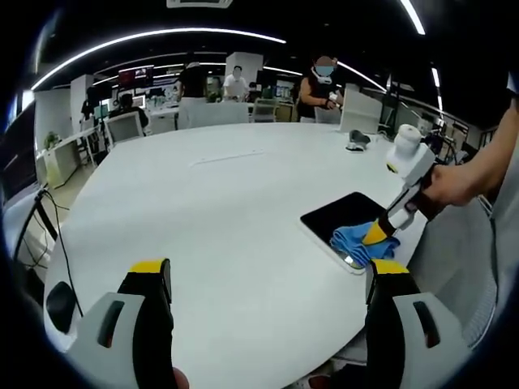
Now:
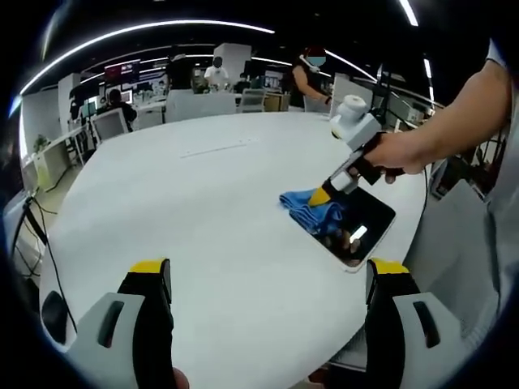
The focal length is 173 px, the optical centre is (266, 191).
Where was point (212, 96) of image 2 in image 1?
[225, 104]
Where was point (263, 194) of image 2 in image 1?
[275, 201]
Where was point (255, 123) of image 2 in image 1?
[267, 133]
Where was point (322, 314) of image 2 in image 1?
[328, 315]
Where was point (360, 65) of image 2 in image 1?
[370, 75]
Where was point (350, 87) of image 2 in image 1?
[361, 98]
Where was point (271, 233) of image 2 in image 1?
[282, 238]
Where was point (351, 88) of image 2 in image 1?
[362, 100]
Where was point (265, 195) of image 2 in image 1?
[277, 203]
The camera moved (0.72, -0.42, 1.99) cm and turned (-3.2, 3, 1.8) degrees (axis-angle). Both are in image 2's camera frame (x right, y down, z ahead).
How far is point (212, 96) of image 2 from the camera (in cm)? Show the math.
Same point in image 1: (225, 104)
Lens distortion: too large to triangulate
Depth by eye ≈ 110.3 cm
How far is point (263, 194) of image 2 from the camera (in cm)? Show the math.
Same point in image 1: (275, 201)
Lens distortion: small
Without the rotation = (275, 201) rotated by (3.2, -3, -1.8) degrees = (266, 191)
Parallax in x = 266 − 263 = 3 px, too small to triangulate
Depth by eye ≈ 38.5 cm
